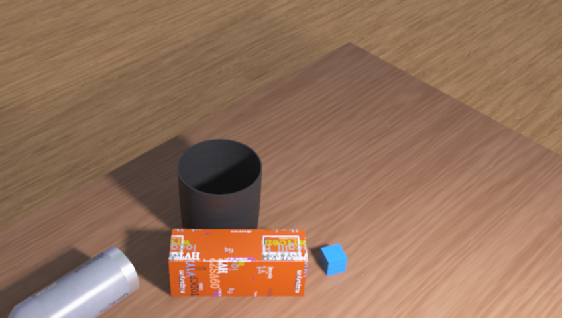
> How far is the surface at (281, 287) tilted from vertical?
0 degrees
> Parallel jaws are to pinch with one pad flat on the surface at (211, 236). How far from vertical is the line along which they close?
0 degrees
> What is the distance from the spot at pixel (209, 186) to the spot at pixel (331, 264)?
22.7 cm
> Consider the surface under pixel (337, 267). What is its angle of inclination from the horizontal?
90 degrees
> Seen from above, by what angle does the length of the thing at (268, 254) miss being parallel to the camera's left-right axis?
2 degrees
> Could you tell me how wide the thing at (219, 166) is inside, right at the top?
11.3 cm
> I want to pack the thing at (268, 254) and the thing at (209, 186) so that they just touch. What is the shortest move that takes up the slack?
1.6 cm
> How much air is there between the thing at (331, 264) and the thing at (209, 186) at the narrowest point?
10.1 cm
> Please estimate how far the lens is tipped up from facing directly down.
49 degrees
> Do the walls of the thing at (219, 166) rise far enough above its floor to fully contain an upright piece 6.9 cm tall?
yes
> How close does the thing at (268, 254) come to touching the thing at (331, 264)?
2.8 cm
